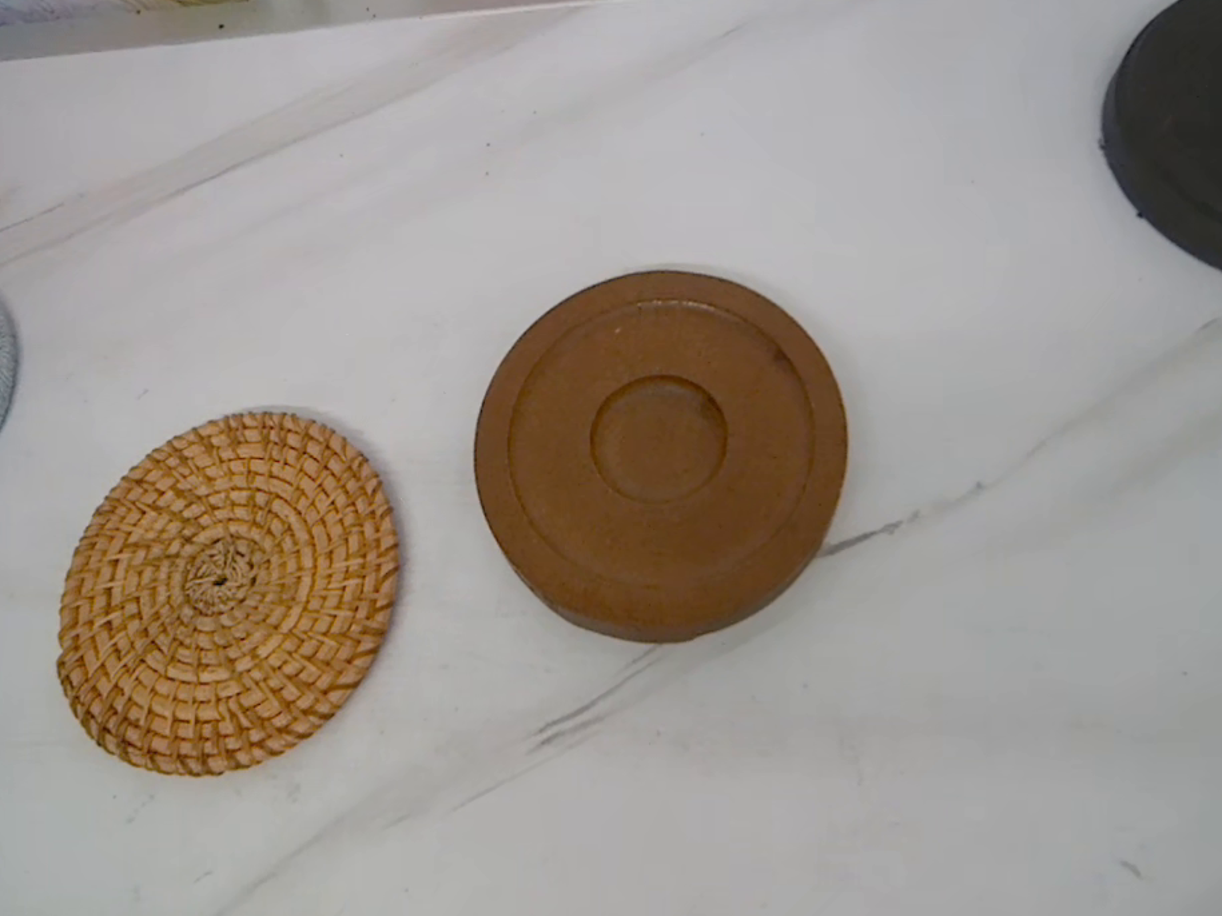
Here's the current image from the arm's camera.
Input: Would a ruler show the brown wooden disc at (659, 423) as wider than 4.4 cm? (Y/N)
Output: Y.
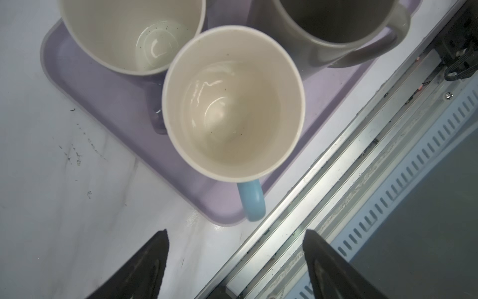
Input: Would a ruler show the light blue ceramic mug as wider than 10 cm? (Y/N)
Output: N.
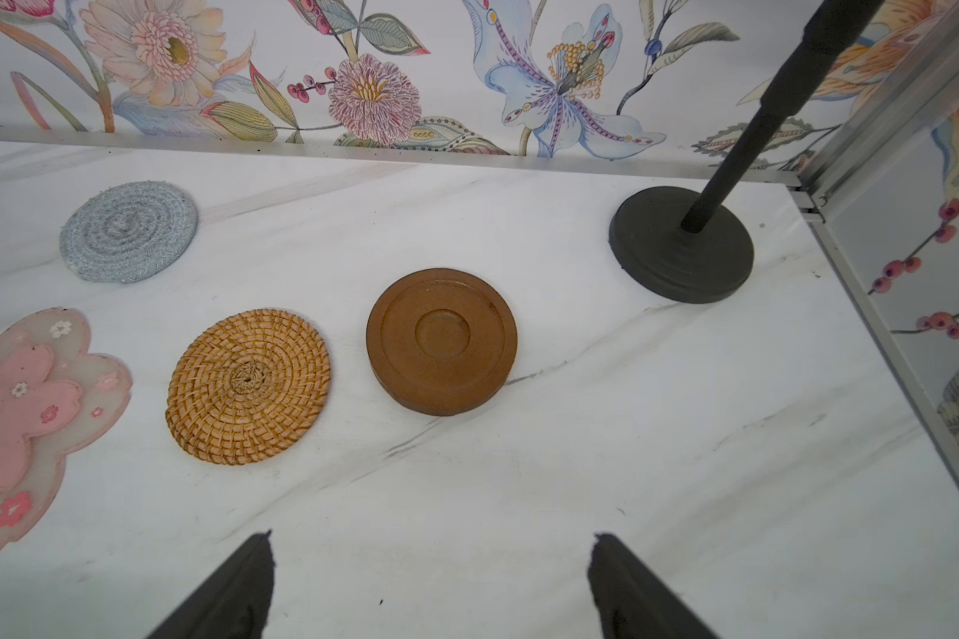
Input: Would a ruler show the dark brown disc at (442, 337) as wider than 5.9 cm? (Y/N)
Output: Y.
